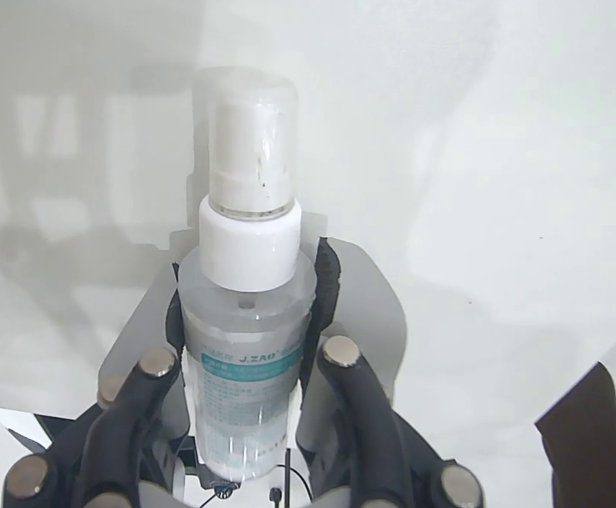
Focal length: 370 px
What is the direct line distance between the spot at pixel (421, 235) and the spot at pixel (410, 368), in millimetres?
65
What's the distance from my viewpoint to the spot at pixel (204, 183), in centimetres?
10.9
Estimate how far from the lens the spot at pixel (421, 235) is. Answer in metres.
0.122
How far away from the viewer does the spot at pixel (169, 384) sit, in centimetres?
7.7
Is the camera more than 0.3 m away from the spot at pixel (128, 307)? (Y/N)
N
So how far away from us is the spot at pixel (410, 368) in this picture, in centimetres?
15.8
